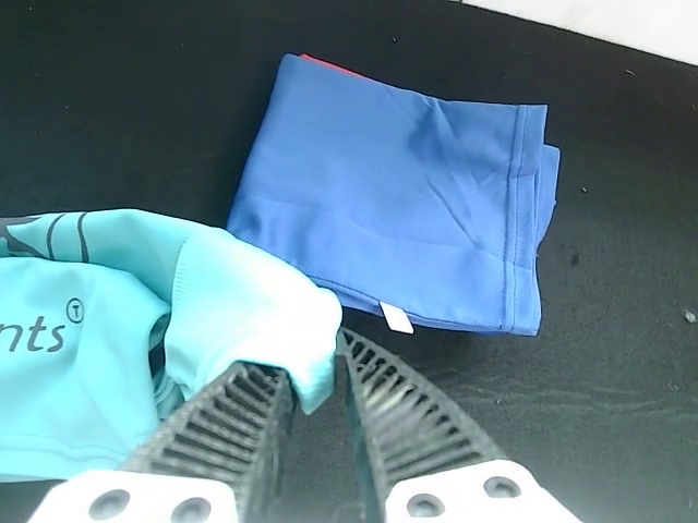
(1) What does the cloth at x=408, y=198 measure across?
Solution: 0.19 metres, roughly.
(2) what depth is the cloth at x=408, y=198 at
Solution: Estimated at 0.30 metres.
